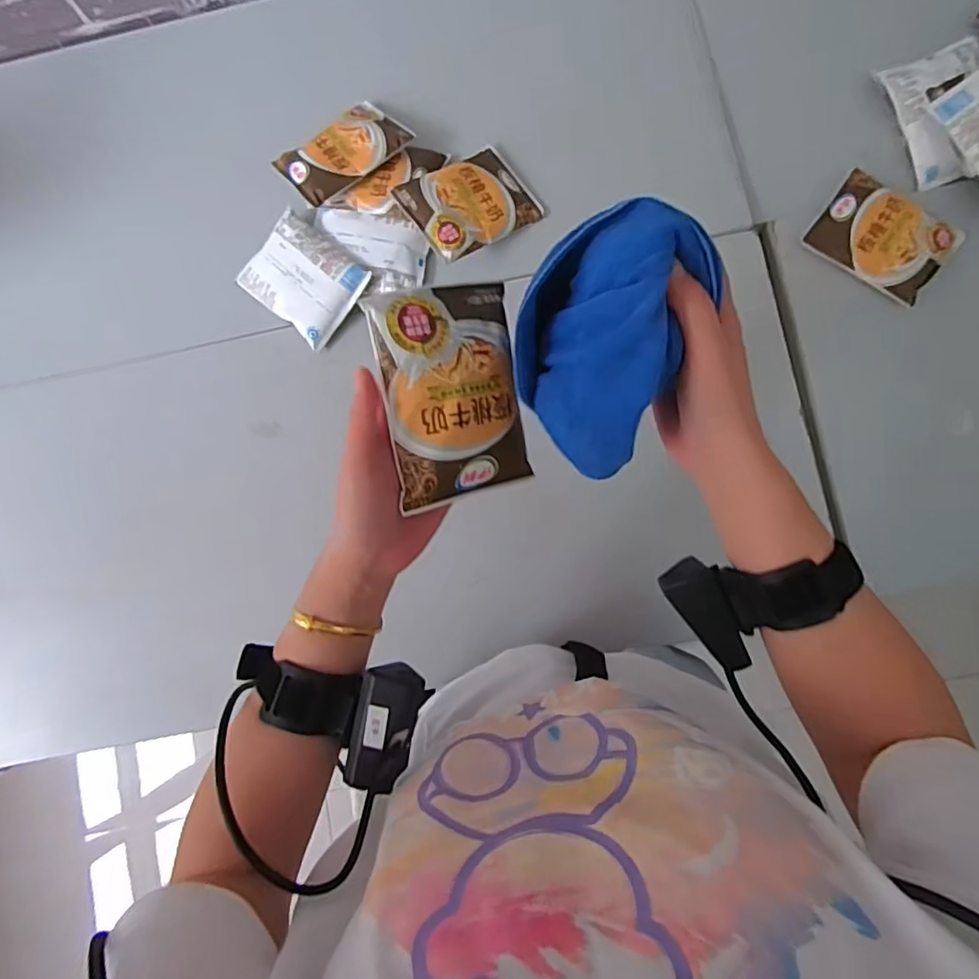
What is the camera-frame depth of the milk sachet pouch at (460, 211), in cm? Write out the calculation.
Opposite edges: (418, 228), (522, 181)
Physical size parallel to the image plane: about 11.6 cm
Apparent size = sqrt((522 - 418)^2 + (228 - 181)^2) = 114 px
Focal length: about 580 px
Depth = focal length * physical size / apparent size = 580 * 11.6 / 114 = 59.0 cm
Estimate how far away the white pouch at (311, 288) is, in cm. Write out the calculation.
Opposite edges: (258, 250), (347, 317)
Physical size parallel to the image plane: about 11.5 cm
Apparent size = sqrt((347 - 258)^2 + (317 - 250)^2) = 111 px
Depth = focal length * physical size / apparent size = 580 * 11.5 / 111 = 60.1 cm
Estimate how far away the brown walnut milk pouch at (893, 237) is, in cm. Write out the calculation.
Opposite edges: (828, 203), (938, 271)
Physical size parallel to the image plane: about 12.9 cm
Apparent size = sqrt((938 - 828)^2 + (271 - 203)^2) = 129 px
Depth = focal length * physical size / apparent size = 580 * 12.9 / 129 = 58.0 cm
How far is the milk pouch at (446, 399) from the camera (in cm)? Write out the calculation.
Opposite edges: (409, 289), (449, 503)
Physical size parallel to the image plane: about 13.4 cm
Apparent size = sqrt((449 - 409)^2 + (503 - 289)^2) = 218 px
Depth = focal length * physical size / apparent size = 580 * 13.4 / 218 = 35.7 cm
